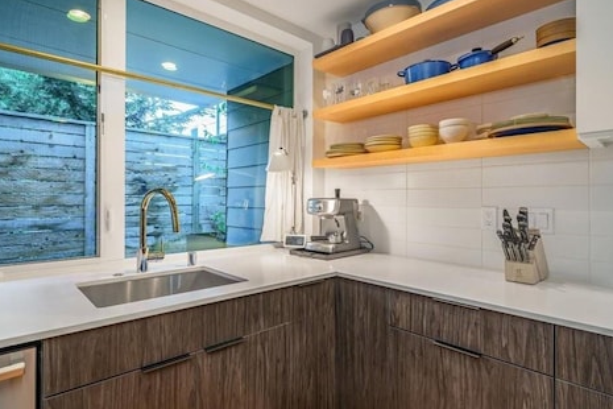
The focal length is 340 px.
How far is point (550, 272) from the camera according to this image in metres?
1.57

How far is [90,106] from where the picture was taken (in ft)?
5.27

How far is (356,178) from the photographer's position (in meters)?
2.35

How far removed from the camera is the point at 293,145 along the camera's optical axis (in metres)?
2.43

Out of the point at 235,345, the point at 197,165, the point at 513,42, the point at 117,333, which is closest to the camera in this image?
the point at 117,333

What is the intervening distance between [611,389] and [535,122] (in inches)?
35.8

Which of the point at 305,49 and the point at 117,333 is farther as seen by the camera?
the point at 305,49

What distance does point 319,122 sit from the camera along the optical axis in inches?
97.9

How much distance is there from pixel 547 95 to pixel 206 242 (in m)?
1.91

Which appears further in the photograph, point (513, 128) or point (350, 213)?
point (350, 213)

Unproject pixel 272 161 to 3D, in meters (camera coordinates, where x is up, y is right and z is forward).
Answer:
(0.26, -0.21, 2.06)

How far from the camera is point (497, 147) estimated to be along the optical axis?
146 centimetres

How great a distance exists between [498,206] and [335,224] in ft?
2.90

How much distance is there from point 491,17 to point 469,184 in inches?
31.4

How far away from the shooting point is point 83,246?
62.6 inches

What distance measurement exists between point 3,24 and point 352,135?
75.7 inches

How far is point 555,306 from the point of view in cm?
114

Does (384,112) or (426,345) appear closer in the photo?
(426,345)

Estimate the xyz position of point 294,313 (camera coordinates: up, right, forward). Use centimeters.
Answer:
(-48, -6, 148)

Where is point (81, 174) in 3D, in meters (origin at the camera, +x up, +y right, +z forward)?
(0.14, -1.08, 1.58)

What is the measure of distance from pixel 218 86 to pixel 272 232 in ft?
3.28

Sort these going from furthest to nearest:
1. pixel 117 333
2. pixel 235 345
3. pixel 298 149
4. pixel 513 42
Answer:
pixel 298 149
pixel 513 42
pixel 235 345
pixel 117 333

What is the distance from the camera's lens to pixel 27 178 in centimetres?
142
